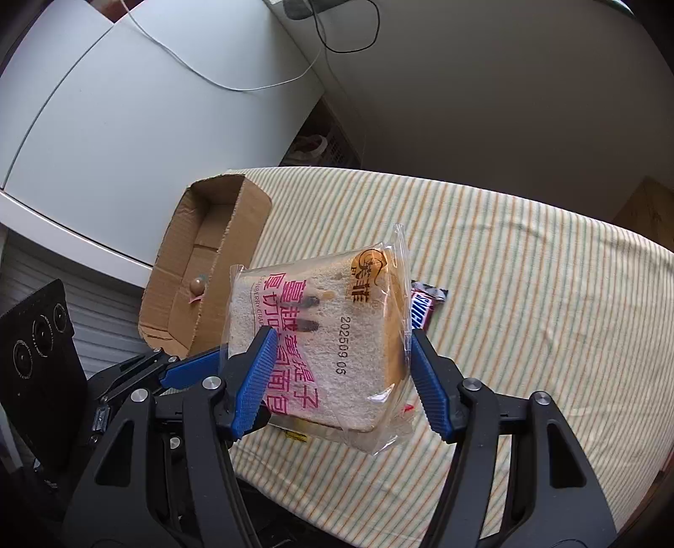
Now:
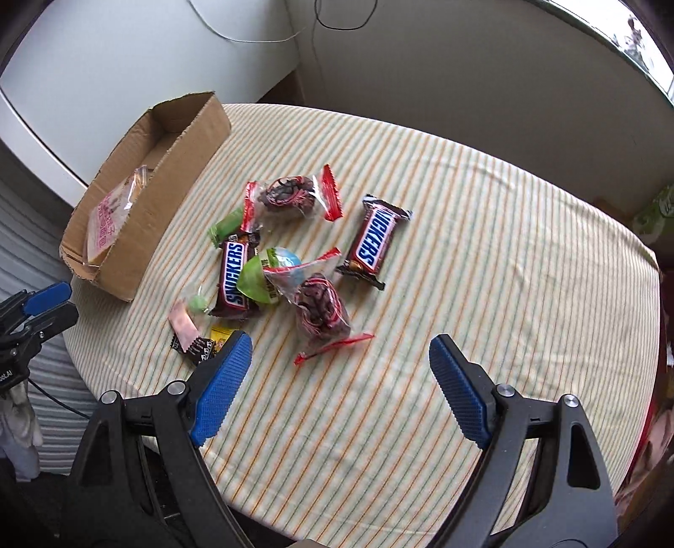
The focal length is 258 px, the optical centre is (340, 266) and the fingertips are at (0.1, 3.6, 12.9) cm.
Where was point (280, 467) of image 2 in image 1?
[344, 495]
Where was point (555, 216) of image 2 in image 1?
[593, 262]
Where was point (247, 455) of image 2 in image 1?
[320, 487]
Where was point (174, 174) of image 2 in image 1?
[231, 266]
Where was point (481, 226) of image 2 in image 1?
[515, 293]
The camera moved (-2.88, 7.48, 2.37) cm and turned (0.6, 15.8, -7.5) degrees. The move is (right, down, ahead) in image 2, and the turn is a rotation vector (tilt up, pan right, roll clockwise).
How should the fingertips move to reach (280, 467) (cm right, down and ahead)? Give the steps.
Match in image 1: (344, 495)
Lens distortion: too large to triangulate
Depth ~ 14.1 cm
Right of the camera ~ -4.4 cm
Down from the camera ~ 14.5 cm
Offset = (right, down, depth) - fingertips = (-4.4, 14.5, 14.1) - (0.1, 3.6, 12.9) = (-4.5, 10.9, 1.2) cm
Between the fingers? no
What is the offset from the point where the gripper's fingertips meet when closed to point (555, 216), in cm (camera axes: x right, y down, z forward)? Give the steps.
Match in image 1: (593, 262)
Lens distortion: too large to triangulate
Depth ~ 18.5 cm
Right of the camera ~ 21.1 cm
Down from the camera ~ -4.9 cm
Offset = (right, down, depth) - fingertips = (21.1, -4.9, 18.5) - (0.1, 3.6, 12.9) = (21.0, -8.5, 5.6) cm
Between the fingers? no
